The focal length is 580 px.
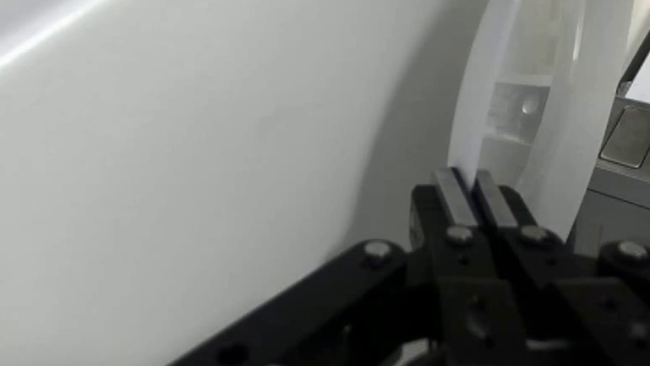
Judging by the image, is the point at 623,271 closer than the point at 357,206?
Yes

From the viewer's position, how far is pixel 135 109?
124mm

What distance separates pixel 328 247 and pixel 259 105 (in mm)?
67

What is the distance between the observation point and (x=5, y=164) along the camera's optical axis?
0.353 ft

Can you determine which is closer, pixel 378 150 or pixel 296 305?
pixel 296 305

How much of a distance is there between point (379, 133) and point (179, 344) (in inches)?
3.71

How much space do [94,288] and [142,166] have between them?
0.029 meters

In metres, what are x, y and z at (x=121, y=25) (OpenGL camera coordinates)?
(-0.041, 0.032, -0.115)

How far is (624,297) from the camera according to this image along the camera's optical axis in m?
0.099

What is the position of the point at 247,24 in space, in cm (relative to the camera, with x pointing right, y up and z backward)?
(-1.9, 3.9, -14.0)

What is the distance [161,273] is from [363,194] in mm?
86

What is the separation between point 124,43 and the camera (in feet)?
0.383

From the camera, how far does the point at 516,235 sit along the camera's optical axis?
12.9 centimetres

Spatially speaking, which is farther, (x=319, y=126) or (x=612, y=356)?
(x=319, y=126)

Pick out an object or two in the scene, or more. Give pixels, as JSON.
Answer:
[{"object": "clear round plate", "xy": [551, 35]}]

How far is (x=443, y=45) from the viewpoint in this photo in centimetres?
22.0

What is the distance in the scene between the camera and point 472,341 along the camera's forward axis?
0.088 m

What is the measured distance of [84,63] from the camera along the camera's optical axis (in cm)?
11.2
